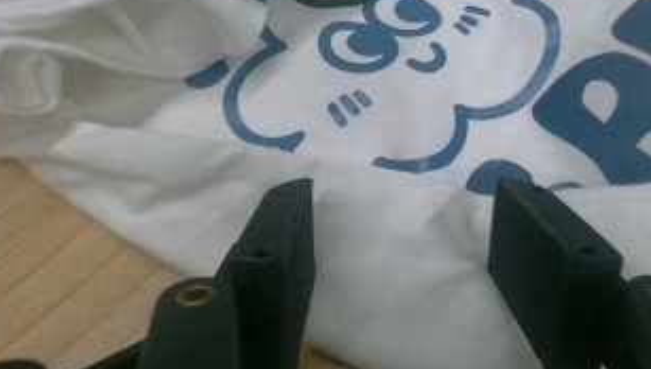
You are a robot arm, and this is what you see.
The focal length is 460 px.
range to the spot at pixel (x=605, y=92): 6 in
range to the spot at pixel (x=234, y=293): 3 in
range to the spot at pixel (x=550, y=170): 5 in
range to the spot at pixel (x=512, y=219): 3 in
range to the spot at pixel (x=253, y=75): 6 in
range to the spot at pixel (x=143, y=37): 5 in
